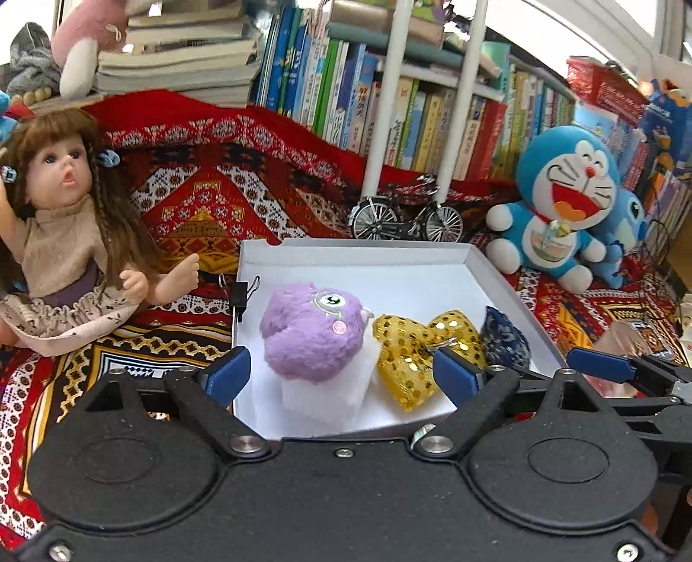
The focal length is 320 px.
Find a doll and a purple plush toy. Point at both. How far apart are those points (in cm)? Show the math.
Doll: pixel (82, 250), depth ≈ 20.3 cm
Purple plush toy: pixel (311, 328), depth ≈ 19.0 cm
Difference in the image plane ≈ 20.3 cm
Depth difference = 20.3 - 19.0 = 1.3 cm
Straight-line distance = √(difference in the image plane² + depth difference²) = √(20.3² + 1.3²) = 20.3 cm
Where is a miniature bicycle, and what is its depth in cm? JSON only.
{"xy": [376, 217], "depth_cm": 42.4}
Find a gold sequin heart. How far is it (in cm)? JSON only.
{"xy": [405, 362], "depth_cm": 24.0}
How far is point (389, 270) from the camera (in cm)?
39.0
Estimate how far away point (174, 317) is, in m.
0.274
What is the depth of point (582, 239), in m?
0.411
